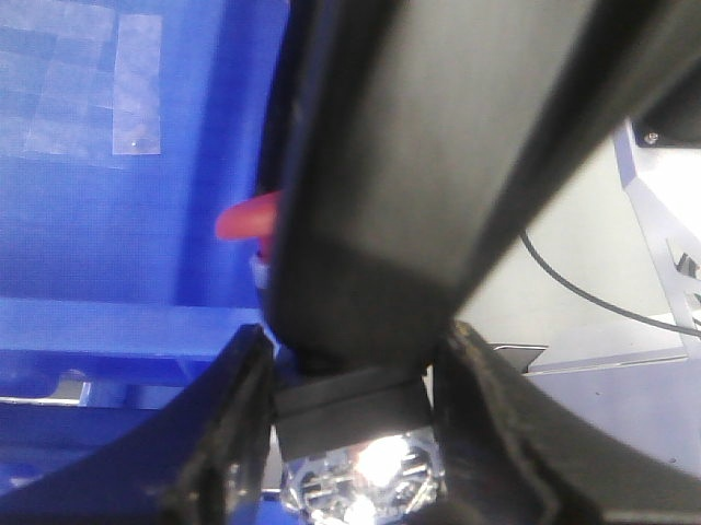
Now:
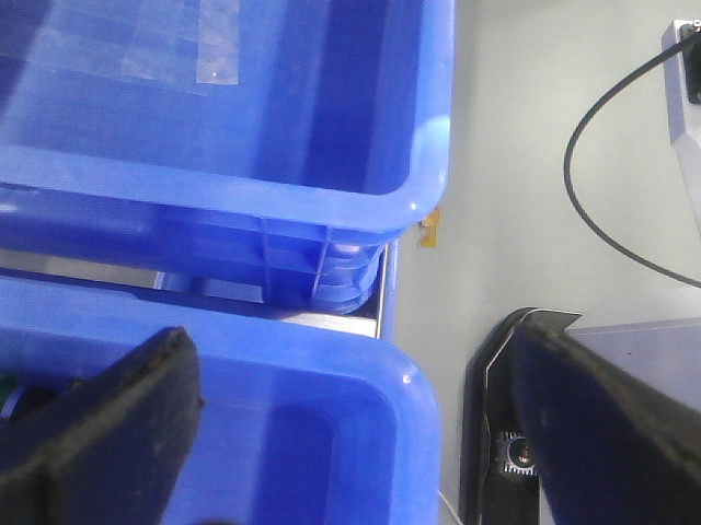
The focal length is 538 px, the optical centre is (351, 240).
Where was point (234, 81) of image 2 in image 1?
[156, 150]
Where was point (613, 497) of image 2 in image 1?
on the gripper
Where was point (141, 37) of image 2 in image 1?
[48, 108]
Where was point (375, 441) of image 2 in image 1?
out of view
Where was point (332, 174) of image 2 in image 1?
hidden
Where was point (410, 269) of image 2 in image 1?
hidden
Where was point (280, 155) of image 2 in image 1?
[212, 230]
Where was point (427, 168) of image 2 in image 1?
hidden
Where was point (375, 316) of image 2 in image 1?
hidden
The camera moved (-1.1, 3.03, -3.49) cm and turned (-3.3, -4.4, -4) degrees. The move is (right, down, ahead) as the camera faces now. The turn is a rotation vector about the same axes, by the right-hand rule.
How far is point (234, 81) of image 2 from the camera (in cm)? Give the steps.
Same point in image 1: (156, 150)
Lens distortion: small
Corrected for the turn = (156, 150) rotated by (3.3, 4.4, 4) degrees = (207, 109)
Parallax in y = 109 - 81 = 28 px
Pixels from centre = 109 - 240 = -131 px
Depth = (focal length * move down - pixels from centre * move ahead) / parallax = (538 * 3.03 - (-131) * (-3.49)) / 28 = (1630.14 - 457.19) / 28 = 1172.95 / 28 = 41.9 cm
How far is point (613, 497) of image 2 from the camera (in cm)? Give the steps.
Same point in image 1: it moves with the camera, so can't triangulate
Depth ≈ 8.0 cm
